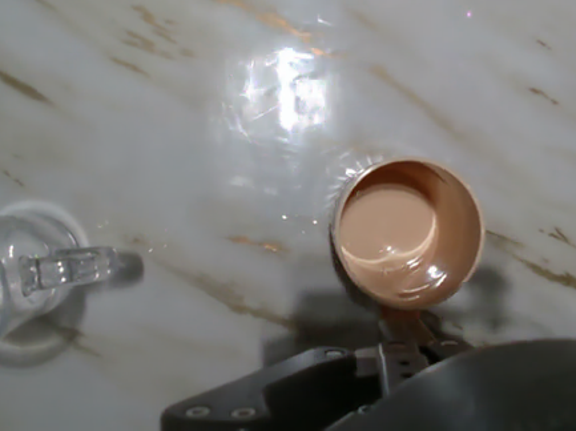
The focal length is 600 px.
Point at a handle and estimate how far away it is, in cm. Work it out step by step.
Location: (72, 266)
Opposite edges: (67, 250), (73, 285)
Span in the image = √((73 − 67)² + (285 − 250)²) = 36 px
Actual span ≈ 2.3 cm
Distance from the camera = focal length × actual span ÷ span in the image = 600 × 2.3 ÷ 36 = 38.3 cm
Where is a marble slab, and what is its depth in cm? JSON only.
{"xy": [164, 91], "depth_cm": 42.9}
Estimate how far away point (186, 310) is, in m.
0.43
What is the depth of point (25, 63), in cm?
42.9
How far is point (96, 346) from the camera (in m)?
0.43
